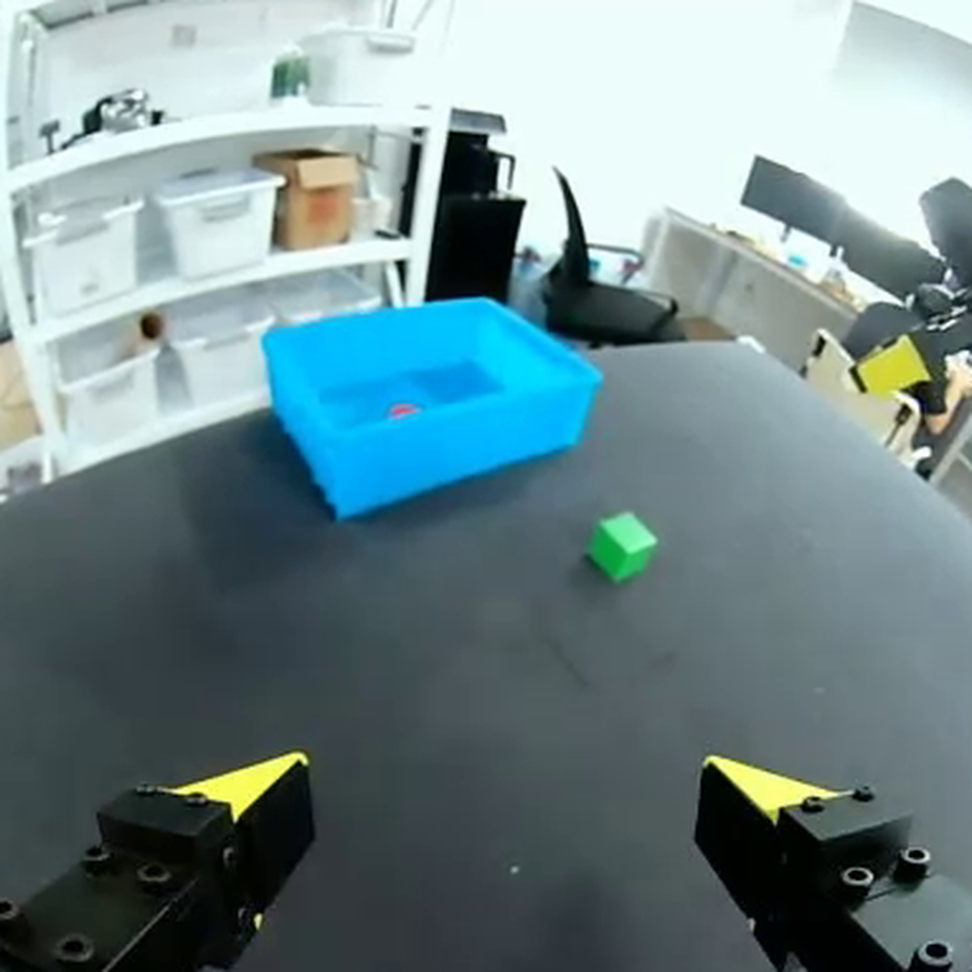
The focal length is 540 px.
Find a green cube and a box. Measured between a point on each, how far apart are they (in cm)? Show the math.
Green cube: at (623, 549), depth ~ 34.1 cm
Box: at (435, 463), depth ~ 36.8 cm
Offset in the image plane ~ 13.9 cm
Depth offset = 36.8 - 34.1 = 2.7 cm
Total distance = sqrt(offset in the image plane**2 + depth offset**2) = sqrt(13.9**2 + 2.7**2) = 14.2 cm
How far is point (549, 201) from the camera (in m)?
1.897
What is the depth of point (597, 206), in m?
2.042
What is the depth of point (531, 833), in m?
0.238
